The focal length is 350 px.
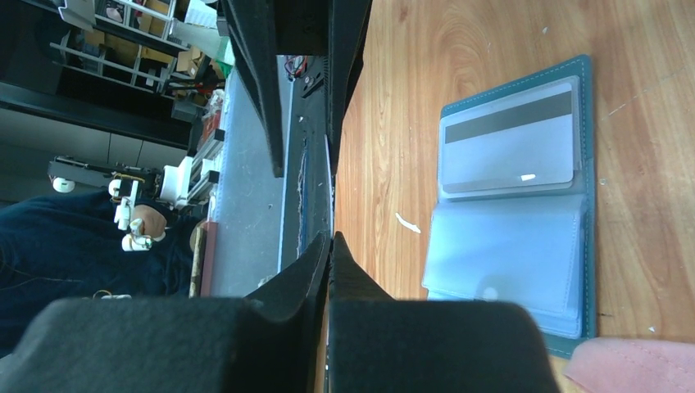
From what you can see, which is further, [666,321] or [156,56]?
[156,56]

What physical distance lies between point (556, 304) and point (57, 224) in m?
0.956

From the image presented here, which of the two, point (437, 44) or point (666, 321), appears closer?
point (666, 321)

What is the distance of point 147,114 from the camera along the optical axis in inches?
167.37

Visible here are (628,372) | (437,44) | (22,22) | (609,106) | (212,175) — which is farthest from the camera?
(22,22)

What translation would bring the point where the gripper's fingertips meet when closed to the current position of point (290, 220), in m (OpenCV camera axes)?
(-0.065, 0.015, 0.317)

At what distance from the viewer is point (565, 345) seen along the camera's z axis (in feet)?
0.561

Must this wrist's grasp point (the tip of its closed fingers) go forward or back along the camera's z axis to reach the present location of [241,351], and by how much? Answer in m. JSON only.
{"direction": "back", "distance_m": 0.113}

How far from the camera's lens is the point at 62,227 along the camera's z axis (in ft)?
2.559

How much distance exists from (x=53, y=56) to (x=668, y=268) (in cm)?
536.3

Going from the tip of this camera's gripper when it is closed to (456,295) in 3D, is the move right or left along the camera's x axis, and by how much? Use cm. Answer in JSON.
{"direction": "right", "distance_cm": 7.6}

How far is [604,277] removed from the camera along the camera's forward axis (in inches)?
6.60

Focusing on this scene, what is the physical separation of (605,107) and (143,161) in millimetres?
4588

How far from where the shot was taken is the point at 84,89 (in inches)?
155.72

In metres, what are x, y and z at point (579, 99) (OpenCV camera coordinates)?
(0.123, -0.050, 0.182)

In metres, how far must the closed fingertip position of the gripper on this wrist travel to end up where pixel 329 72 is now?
0.072

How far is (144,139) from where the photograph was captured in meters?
3.886

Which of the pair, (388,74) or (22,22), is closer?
(388,74)

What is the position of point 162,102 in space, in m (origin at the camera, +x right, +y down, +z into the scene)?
(-2.312, -1.168, 4.461)

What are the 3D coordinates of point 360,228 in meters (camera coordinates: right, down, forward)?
(0.015, 0.032, 0.340)

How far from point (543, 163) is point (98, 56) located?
514.8 centimetres

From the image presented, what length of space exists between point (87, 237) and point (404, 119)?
829mm

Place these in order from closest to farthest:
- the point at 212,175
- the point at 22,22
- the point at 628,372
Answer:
1. the point at 628,372
2. the point at 212,175
3. the point at 22,22

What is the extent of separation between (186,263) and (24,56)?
14.707 ft

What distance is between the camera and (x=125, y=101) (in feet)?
13.625

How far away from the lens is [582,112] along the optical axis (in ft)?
0.598

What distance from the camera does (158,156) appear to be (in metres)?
4.058
